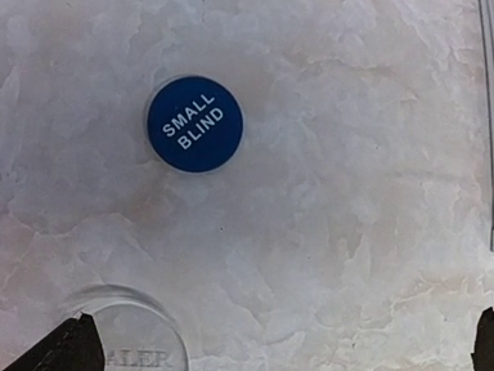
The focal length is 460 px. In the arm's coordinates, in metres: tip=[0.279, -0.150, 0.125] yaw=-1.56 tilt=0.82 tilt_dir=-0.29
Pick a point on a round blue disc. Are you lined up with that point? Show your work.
Round blue disc: at (194, 116)
Where the gripper would land if lowered straight down: (210, 304)
Gap right in the picture ≈ -0.009 m
Gap up in the picture ≈ 0.092 m
Picture right, in the arm's axes = (cos(yaw), sin(yaw)) = (cos(-1.56), sin(-1.56)) = (0.011, -1.000)
Picture up, in the arm's axes = (-sin(yaw), cos(yaw)) = (1.000, 0.011)
Move = gap right × picture right + gap up × picture up = -0.009 × (0.011, -1.000) + 0.092 × (1.000, 0.011) = (0.092, 0.010) m
Target = tip + move = (0.279, -0.150) + (0.092, 0.010) = (0.371, -0.140) m
Length of the move = √(0.092² + 0.010²) = 0.093 m
Lined up (within 0.02 m)? 0.093 ≥ 0.02, so no
